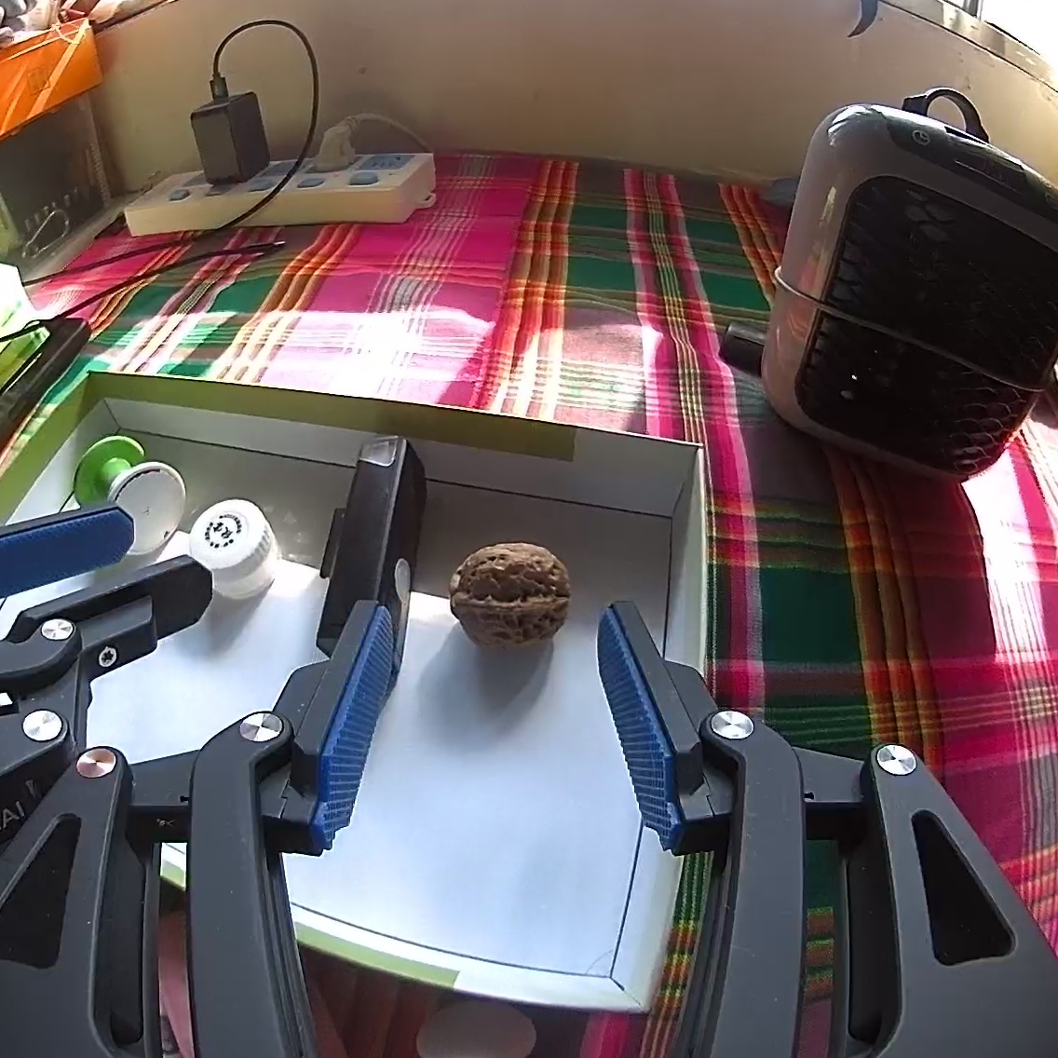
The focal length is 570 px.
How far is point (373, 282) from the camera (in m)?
0.279
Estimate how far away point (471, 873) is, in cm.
11.4
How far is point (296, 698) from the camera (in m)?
0.087
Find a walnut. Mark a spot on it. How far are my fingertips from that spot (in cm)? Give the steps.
Where the fingertips would meet: at (493, 628), depth ≈ 12.9 cm
Walnut: at (510, 593), depth ≈ 14.0 cm
Ahead = object depth - fingertip depth = 14.0 - 12.9 = 1.1 cm
Right of the fingertips ≈ 0.4 cm
Down from the fingertips ≈ -0.6 cm
Straight-line distance = √(ahead² + right² + down²) = √(1.1² + 0.4² + (-0.6)²) = 1.3 cm
